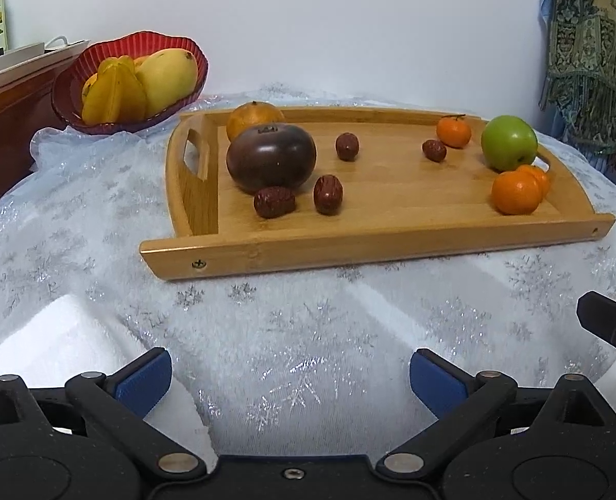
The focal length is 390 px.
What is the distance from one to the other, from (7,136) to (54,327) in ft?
1.196

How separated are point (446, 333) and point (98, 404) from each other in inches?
6.98

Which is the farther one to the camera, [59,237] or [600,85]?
[600,85]

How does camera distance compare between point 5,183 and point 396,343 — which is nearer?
point 396,343

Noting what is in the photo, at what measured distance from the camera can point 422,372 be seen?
12.7 cm

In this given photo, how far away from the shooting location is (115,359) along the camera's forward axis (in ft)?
0.456

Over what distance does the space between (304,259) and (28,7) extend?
30.40 inches

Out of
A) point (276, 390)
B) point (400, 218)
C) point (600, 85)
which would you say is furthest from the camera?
point (600, 85)

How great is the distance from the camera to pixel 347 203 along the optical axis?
0.905 ft

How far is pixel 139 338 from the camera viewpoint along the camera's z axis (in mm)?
180

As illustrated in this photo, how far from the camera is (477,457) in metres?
0.057

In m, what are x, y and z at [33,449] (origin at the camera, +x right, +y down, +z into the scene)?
(-0.051, 0.037, 0.051)

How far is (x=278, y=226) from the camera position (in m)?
0.248

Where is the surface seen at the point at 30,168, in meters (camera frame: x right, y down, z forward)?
(-0.351, -0.107, 0.388)

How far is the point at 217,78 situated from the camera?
0.652m

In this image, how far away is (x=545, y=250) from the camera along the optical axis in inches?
10.27

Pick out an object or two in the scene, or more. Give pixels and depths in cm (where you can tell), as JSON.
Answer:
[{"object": "red bowl", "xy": [89, 109], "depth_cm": 37.4}, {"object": "green apple", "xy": [509, 141], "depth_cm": 32.0}, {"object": "orange-brown fruit", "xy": [254, 117]}, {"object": "bamboo tray", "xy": [373, 248], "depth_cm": 22.5}, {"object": "dark purple fruit", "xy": [271, 157], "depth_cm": 25.3}]

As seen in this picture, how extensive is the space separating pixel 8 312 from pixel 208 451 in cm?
17.1
